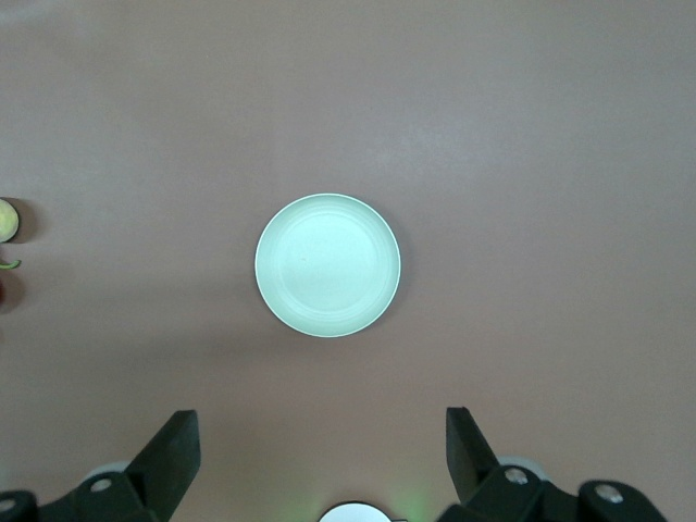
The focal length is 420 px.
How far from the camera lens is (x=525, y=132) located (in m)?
0.634

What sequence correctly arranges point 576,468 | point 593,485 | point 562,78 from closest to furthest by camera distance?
1. point 593,485
2. point 562,78
3. point 576,468

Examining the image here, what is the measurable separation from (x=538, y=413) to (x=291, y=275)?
465mm

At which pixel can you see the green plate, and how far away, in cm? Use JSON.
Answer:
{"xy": [327, 264], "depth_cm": 66.2}

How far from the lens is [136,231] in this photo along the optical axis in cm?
66.7

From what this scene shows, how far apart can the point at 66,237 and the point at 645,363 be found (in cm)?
95.7

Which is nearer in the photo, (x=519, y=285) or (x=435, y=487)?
(x=519, y=285)

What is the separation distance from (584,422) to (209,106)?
31.02 inches

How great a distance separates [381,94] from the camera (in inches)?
24.87

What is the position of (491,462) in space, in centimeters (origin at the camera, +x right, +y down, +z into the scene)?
(3.8, 5.5, 11.4)

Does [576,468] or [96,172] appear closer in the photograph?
[96,172]

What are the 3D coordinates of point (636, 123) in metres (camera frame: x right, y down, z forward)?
(0.432, -0.210, 0.629)

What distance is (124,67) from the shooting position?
635mm

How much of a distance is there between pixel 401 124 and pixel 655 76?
15.02 inches

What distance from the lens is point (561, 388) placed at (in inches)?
26.96

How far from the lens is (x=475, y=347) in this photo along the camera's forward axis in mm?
679

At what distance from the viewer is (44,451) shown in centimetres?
71.9

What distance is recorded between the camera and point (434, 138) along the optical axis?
0.639 metres
